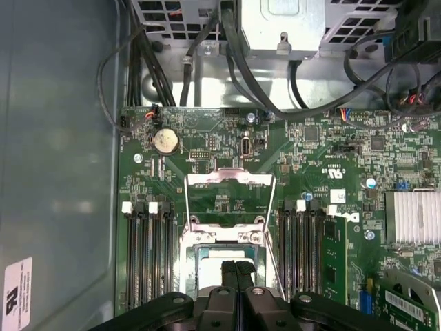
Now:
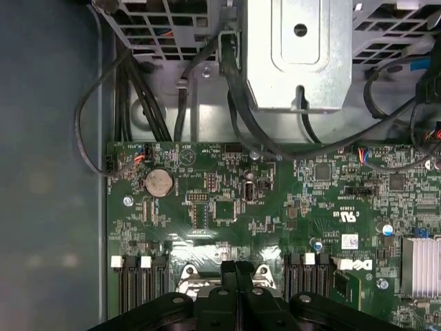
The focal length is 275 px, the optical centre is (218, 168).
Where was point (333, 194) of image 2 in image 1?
[321, 152]
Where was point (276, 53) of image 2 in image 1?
[264, 7]
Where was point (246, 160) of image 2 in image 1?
[243, 122]
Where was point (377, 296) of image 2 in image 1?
[365, 246]
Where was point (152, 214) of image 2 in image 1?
[159, 170]
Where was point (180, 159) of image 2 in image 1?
[185, 121]
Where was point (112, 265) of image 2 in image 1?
[123, 210]
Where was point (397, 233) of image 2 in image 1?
[380, 188]
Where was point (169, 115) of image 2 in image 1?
[175, 88]
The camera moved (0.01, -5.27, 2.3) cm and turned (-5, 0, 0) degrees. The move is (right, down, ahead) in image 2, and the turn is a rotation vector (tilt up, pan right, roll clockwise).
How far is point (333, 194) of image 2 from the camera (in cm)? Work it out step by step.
Same point in image 1: (321, 152)
Lens distortion: small
Corrected for the turn = (321, 152) rotated by (5, 0, 0) degrees = (322, 128)
Parallax in y = 128 − 194 = -66 px
Pixels from centre = 128 − 168 = -40 px
Depth = (focal length × move down − pixels from centre × move ahead) / parallax = (275 × (-5.27) − (-40) × 2.3) / (-66) = (-1449.25 − (-92)) / (-66) = -1357.25 / (-66) = 20.6 cm
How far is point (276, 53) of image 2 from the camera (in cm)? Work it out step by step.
Same point in image 1: (264, 7)
Lens distortion: small
Corrected for the turn = (264, 7) rotated by (5, 0, 0) degrees = (267, -27)
Parallax in y = -27 − 53 = -80 px
Pixels from centre = -27 − 168 = -195 px
Depth = (focal length × move down − pixels from centre × move ahead) / parallax = (275 × (-5.27) − (-195) × 2.3) / (-80) = (-1449.25 − (-448.5)) / (-80) = -1000.75 / (-80) = 12.5 cm
